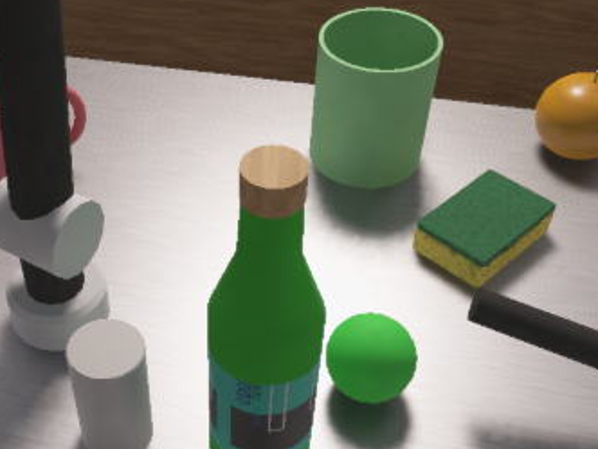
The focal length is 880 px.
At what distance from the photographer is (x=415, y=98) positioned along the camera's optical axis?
2.252 feet

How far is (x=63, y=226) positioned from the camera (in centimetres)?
52.1

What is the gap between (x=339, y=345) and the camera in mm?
552

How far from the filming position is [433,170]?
756mm

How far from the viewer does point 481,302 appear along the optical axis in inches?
21.62

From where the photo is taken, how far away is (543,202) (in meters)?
0.690

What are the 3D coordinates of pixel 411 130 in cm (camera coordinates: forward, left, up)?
(70.8, -8.4, 7.2)

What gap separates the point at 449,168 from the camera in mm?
758

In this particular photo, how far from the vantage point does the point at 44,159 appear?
50.0cm

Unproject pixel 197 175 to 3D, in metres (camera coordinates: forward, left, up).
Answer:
(0.735, 0.086, 0.041)

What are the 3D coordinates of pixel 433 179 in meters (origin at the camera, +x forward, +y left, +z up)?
(0.747, -0.106, 0.036)

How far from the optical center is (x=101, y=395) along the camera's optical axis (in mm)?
482
